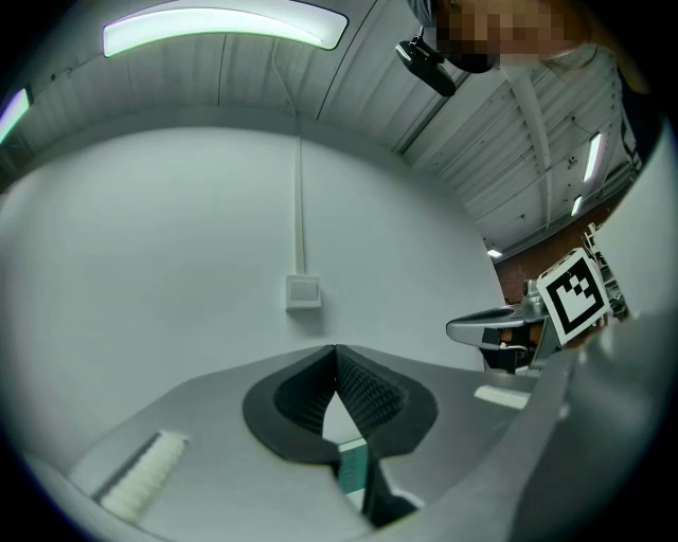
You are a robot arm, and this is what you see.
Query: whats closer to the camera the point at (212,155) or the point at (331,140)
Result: the point at (212,155)
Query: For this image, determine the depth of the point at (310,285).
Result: around 15.3 inches
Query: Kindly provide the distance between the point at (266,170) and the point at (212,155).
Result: around 9.5 inches
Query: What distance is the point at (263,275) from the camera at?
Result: around 15.5 inches
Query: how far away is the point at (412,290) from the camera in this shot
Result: around 23.1 inches
